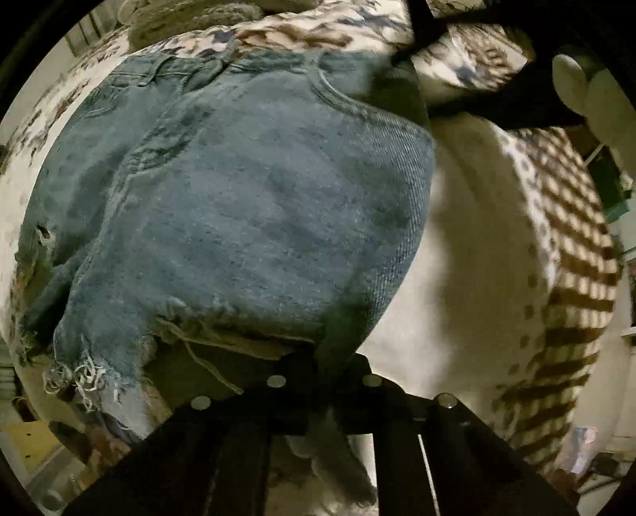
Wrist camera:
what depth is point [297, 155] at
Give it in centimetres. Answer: Point [297, 155] sits about 12.7 cm away.
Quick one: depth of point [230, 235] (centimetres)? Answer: 12.8 cm.
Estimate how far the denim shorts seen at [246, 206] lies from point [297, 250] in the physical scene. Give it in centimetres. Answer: 3.9 cm or so.
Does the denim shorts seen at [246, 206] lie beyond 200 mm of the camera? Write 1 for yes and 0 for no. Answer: 0
